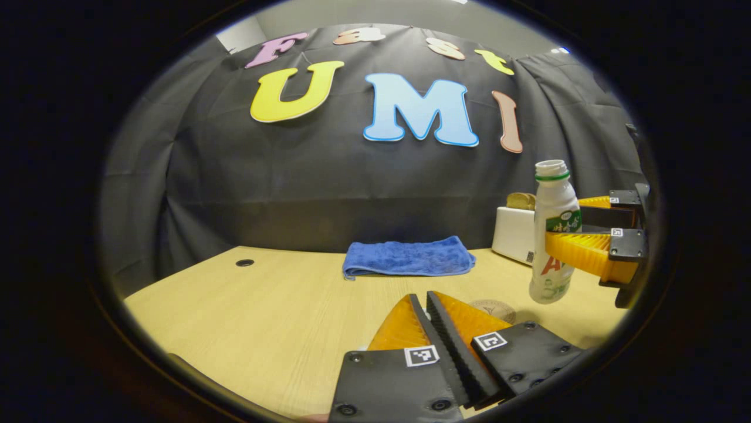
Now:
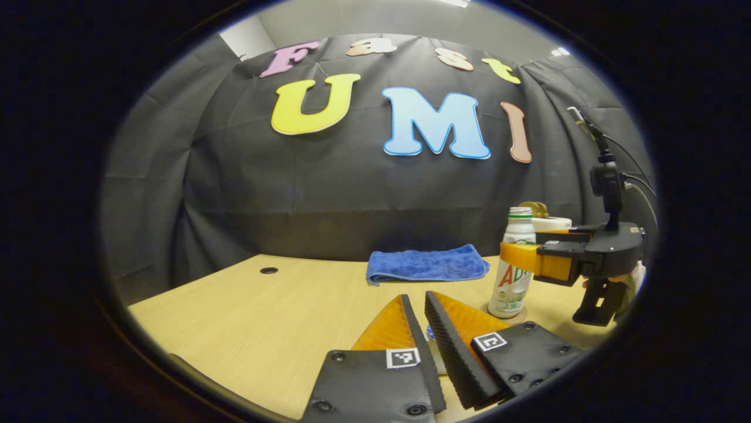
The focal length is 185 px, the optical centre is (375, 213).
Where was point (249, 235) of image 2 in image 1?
[227, 227]
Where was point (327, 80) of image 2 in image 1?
[310, 67]
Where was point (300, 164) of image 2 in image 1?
[277, 152]
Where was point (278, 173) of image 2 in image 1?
[256, 162]
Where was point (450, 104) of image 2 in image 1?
[437, 90]
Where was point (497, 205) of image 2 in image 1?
[486, 196]
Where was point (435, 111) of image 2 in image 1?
[421, 97]
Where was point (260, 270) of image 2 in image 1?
[237, 262]
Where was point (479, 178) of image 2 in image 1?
[466, 166]
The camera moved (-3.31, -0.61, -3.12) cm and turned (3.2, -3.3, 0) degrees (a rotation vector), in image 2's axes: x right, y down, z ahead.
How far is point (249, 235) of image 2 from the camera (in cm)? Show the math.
Match in image 1: (227, 227)
Lens distortion: too large to triangulate
Depth by eye ~ 59.7 cm
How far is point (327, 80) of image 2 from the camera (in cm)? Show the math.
Match in image 1: (310, 67)
Lens distortion: too large to triangulate
Depth by eye ~ 58.0 cm
